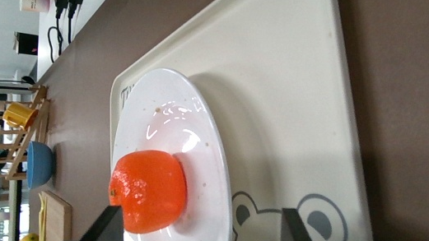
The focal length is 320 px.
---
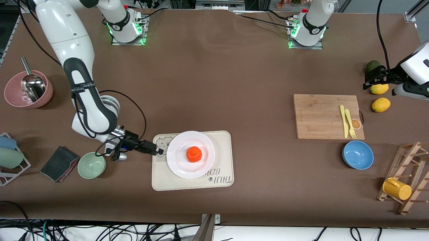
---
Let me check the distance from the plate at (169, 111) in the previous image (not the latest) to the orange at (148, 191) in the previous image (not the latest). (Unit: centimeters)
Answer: 6.4
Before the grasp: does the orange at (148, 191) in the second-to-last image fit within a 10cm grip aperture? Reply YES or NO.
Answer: YES.
